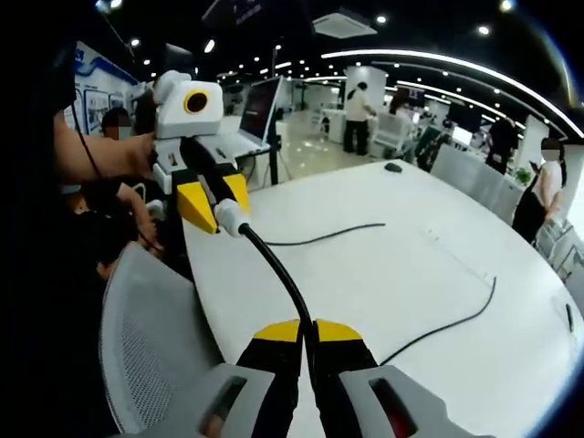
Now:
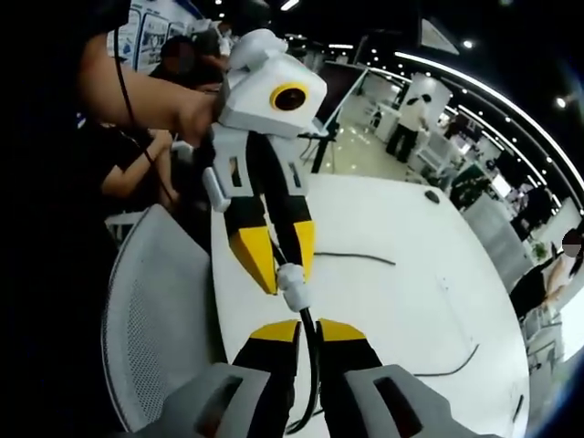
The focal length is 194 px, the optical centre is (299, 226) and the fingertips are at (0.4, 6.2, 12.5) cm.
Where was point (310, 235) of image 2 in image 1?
[240, 184]
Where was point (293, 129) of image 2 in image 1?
[210, 125]
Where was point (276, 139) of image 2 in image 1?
[202, 137]
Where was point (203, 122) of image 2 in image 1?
[149, 145]
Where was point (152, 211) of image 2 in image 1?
[130, 245]
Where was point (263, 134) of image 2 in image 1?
[191, 137]
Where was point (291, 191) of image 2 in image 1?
[218, 161]
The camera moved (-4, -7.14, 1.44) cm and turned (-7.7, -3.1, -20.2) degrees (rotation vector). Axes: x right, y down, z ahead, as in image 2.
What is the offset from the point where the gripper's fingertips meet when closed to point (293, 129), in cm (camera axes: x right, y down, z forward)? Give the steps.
Match in image 1: (210, 125)
Lens distortion: too large to triangulate
Depth by eye: about 15.0 cm
Right of the camera: about -0.6 cm
Down from the camera: about -8.3 cm
From the fingertips = (right, down, depth) - fingertips = (-0.6, -8.3, 15.0) - (0.4, 6.2, 12.5) = (-1.0, -14.5, 2.5) cm
Would the fingertips close on that exact spot? no
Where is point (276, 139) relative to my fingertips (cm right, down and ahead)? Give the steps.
Match in image 1: (202, 137)
Lens distortion: too large to triangulate
Depth by eye: about 15.6 cm
Right of the camera: about -2.0 cm
Down from the camera: about -7.7 cm
From the fingertips = (right, down, depth) - fingertips = (-2.0, -7.7, 15.6) - (0.4, 6.2, 12.5) = (-2.4, -13.9, 3.1) cm
Would the fingertips close on that exact spot? no
